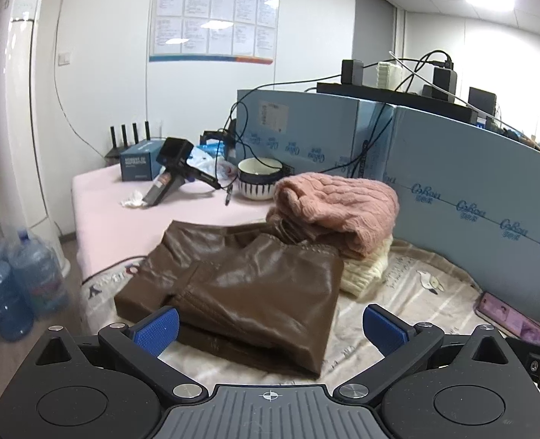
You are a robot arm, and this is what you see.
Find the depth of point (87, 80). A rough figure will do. 1.4 m.
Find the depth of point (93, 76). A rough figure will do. 1.4 m.
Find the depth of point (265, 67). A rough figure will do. 2.3 m.
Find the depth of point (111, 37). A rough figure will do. 1.4 m.
